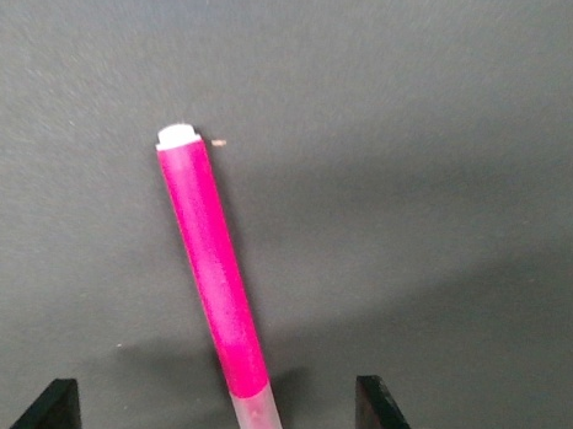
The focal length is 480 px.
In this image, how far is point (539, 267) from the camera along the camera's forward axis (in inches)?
7.62

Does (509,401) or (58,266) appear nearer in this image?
(58,266)

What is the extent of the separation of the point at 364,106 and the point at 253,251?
0.067 meters

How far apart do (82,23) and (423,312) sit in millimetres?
165

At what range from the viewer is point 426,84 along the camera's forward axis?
17.7 centimetres

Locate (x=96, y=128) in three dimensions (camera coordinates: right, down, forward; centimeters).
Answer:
(-6.8, -3.1, 16.6)

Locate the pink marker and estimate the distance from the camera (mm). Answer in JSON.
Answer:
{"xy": [215, 285], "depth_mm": 167}

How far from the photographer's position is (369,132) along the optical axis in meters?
0.177

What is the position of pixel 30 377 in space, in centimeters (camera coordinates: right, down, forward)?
(-10.1, 6.4, 17.7)

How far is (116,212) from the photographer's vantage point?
17.1 centimetres

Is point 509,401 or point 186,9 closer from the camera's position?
point 186,9

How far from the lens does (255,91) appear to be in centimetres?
17.0

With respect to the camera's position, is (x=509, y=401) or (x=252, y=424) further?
(x=509, y=401)

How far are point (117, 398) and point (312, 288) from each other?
0.293 ft

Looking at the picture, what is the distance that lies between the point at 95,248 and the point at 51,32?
0.077 m

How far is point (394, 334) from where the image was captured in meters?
0.191

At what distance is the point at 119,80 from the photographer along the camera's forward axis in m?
0.164

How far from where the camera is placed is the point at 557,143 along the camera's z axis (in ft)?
0.610
